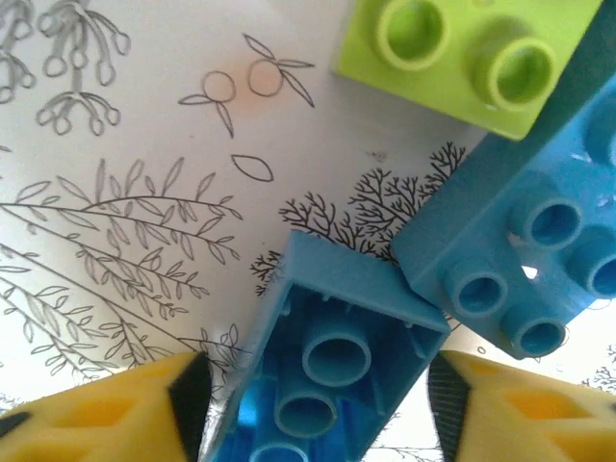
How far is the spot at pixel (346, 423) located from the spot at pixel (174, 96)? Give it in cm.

My estimate is 7.7cm.

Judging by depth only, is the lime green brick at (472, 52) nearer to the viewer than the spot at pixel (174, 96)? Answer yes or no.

Yes

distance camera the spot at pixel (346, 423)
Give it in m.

The depth is 0.082m.

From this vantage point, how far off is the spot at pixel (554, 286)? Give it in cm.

Maybe 6.8cm.

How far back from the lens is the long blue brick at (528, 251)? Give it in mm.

The long blue brick at (528, 251) sits about 65mm away.

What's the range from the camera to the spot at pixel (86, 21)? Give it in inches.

2.6in, roughly.

